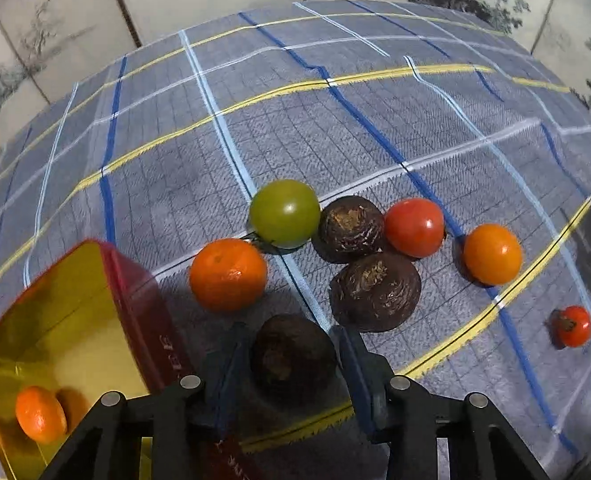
distance camera to the mandarin near [228, 274]	118 mm
the red tomato near [414, 227] camera depth	127 mm
distance from camera to the green tomato near [284, 212]	128 mm
the spot at pixel [108, 374] depth	123 mm
the spot at pixel [244, 64] depth (from camera)	247 mm
the dark round fruit near [294, 356] z-depth	101 mm
the spot at pixel [468, 169] depth estimate	175 mm
depth of the spot at pixel [409, 113]	201 mm
